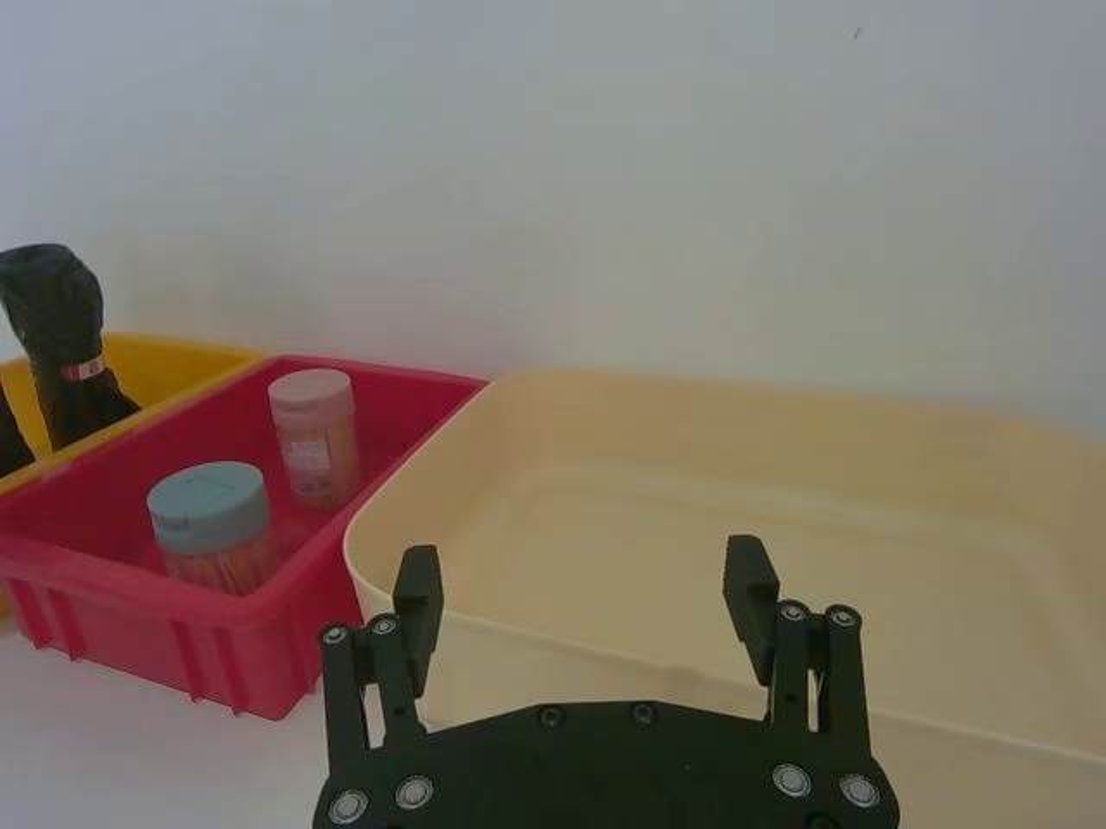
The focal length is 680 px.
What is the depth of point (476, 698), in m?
0.230
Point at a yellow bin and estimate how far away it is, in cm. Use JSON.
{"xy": [163, 372], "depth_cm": 53.1}
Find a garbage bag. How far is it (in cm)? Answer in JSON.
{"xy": [52, 297], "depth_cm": 39.5}
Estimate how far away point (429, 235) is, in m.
0.462
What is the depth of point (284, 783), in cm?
27.1
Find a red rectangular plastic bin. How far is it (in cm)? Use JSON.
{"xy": [82, 565], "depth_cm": 28.3}
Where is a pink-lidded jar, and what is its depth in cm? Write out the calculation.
Pixel: (308, 401)
Edges: (306, 369), (329, 507)
Apparent size = √((329 − 306)² + (507 − 369)²) = 140 px
True size ≈ 8.9 cm
Depth = focal length × true size / apparent size = 680 × 8.9 / 140 = 43.2 cm
